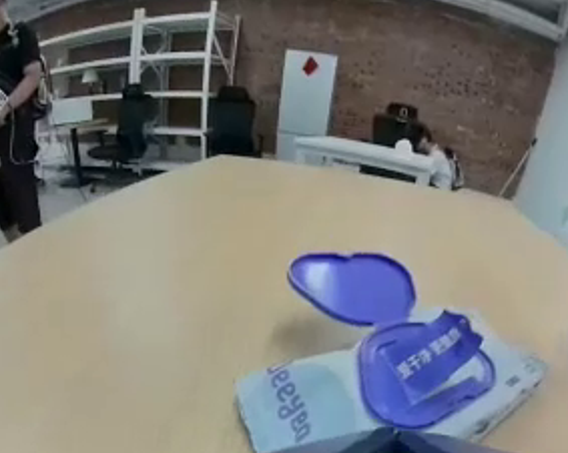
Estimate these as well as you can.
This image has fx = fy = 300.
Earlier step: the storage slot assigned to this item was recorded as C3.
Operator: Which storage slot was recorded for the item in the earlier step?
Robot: The recorded storage slot was C3.
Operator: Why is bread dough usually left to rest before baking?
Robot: So that it can rise.
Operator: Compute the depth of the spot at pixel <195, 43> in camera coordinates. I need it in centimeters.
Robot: around 406cm
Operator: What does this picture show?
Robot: It shows a pack of wipes with a purple lid on a light wooden table, in a room with a brick wall, white shelves, office chairs and two people.
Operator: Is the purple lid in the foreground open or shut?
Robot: The purple lid is open.
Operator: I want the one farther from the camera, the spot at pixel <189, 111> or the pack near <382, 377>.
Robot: the spot at pixel <189, 111>
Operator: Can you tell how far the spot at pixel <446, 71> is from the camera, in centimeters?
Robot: around 331cm
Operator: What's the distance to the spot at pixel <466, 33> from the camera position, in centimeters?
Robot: around 308cm
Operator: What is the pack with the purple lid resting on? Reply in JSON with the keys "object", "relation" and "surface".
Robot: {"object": "pack with purple lid", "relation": "on", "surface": "light wooden table"}
